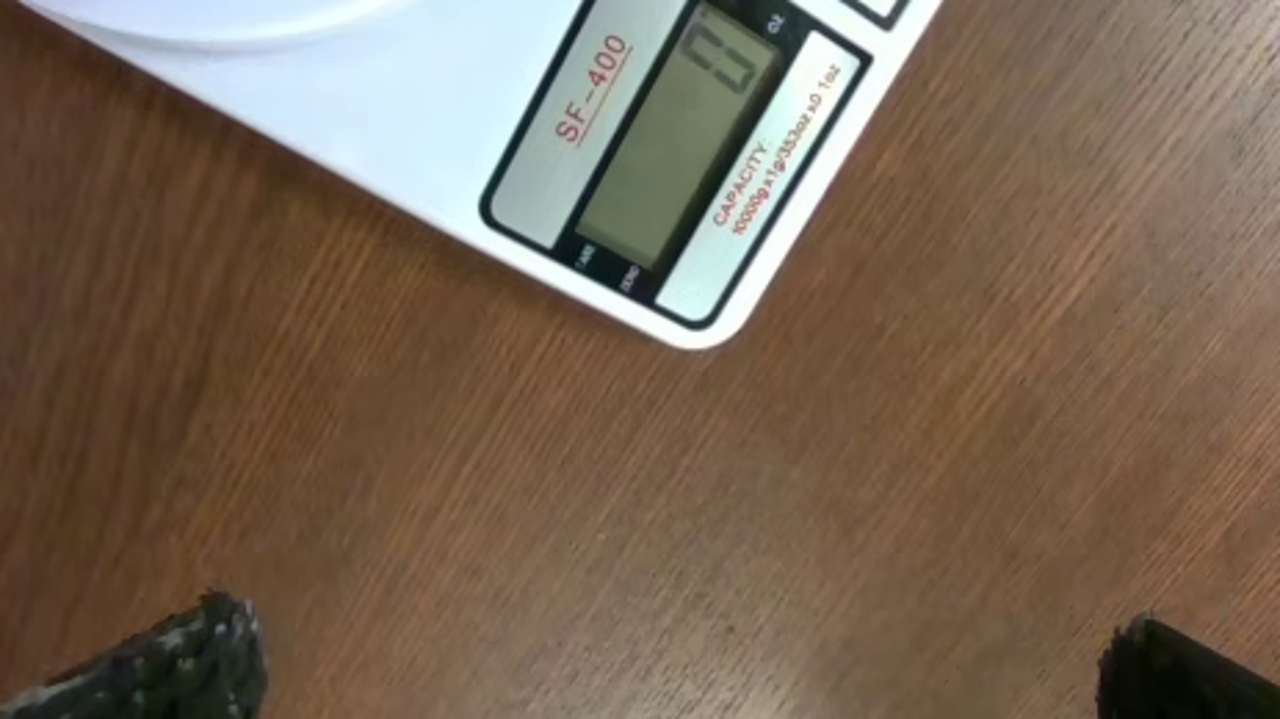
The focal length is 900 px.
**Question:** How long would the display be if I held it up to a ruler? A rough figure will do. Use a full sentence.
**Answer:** The longest measurement of the display is around 5 cm.

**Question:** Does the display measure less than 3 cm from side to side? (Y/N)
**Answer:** Y

